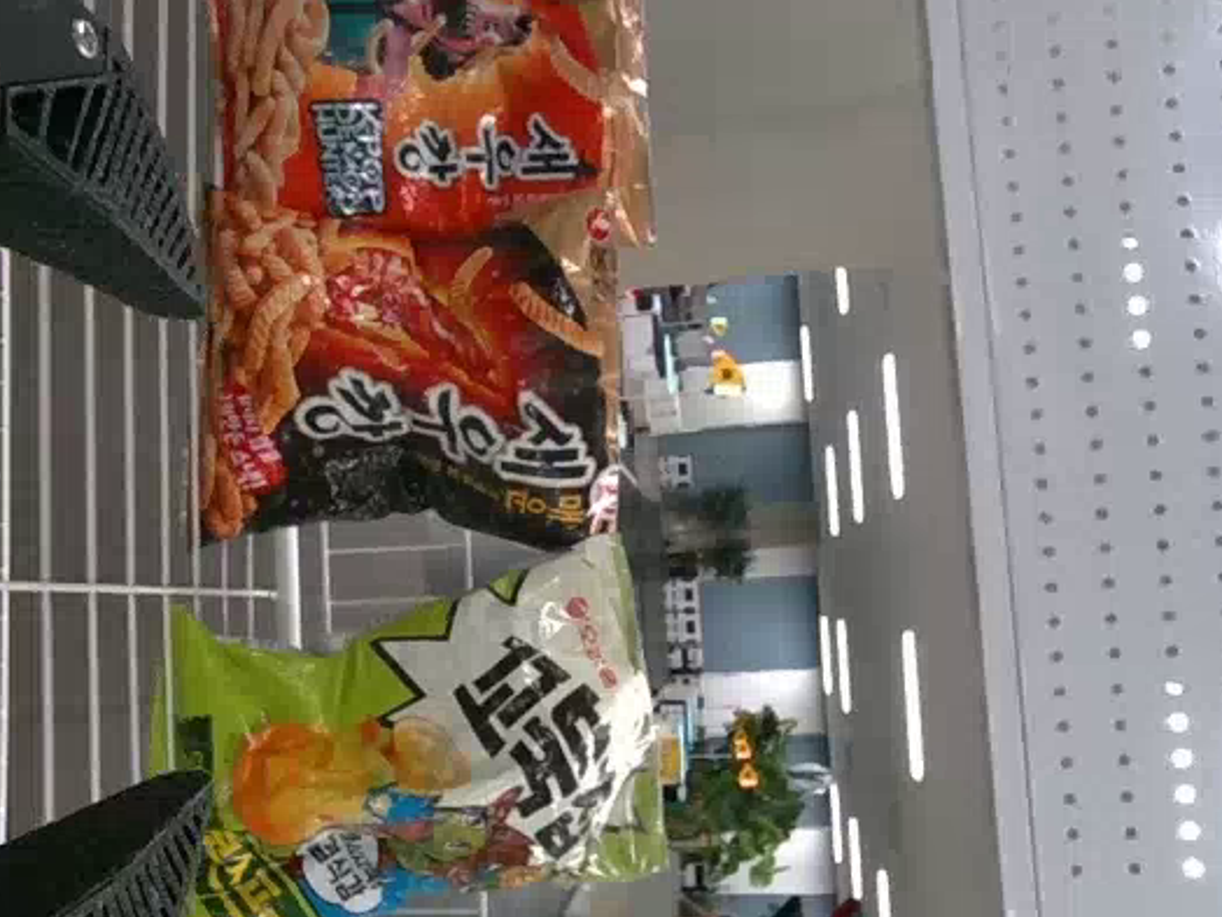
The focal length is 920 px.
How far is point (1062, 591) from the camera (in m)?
0.42
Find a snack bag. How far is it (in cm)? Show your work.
Position in the image: (397, 108)
Opposite edges: (220, 114), (642, 114)
Size in pixels = 642 − 220 = 422 px
Actual size ≈ 20.0 cm
Depth = focal length × actual size ÷ size in pixels = 920 × 20.0 ÷ 422 = 43.6 cm
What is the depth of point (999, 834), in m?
0.41
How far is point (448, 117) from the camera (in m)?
0.43
